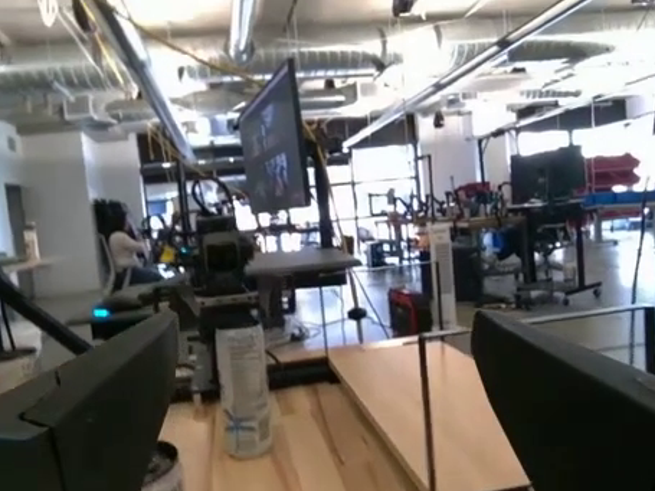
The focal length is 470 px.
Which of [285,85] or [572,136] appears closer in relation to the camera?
[285,85]

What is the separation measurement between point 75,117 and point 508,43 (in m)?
4.300

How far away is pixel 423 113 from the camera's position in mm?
5412

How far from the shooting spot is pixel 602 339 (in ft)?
11.583

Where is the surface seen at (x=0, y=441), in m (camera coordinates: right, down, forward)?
(-0.036, 0.022, 0.048)

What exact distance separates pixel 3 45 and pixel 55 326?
4271mm

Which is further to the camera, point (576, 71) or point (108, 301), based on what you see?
point (576, 71)

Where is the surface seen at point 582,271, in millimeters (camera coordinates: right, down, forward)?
(2520, 259, 4857)

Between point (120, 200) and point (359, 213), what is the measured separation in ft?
8.845

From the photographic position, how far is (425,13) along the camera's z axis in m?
4.311

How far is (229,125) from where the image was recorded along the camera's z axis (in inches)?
202.92

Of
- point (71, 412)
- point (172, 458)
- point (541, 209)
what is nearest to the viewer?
point (71, 412)

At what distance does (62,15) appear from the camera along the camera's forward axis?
334.8cm

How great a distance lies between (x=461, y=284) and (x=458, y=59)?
2234 millimetres

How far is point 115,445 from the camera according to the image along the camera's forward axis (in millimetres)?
73

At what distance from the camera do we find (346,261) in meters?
1.226

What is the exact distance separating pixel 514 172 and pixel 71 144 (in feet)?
15.591

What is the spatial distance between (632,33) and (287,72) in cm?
493.7

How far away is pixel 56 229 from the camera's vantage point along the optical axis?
494.6 cm

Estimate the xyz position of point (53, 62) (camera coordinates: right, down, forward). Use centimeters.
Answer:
(-235.0, -157.2, 379.6)

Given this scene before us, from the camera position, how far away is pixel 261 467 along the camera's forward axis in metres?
0.524

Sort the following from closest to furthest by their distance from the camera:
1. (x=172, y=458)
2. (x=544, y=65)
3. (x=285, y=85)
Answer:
(x=172, y=458) → (x=285, y=85) → (x=544, y=65)

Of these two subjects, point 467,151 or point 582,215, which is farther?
point 467,151
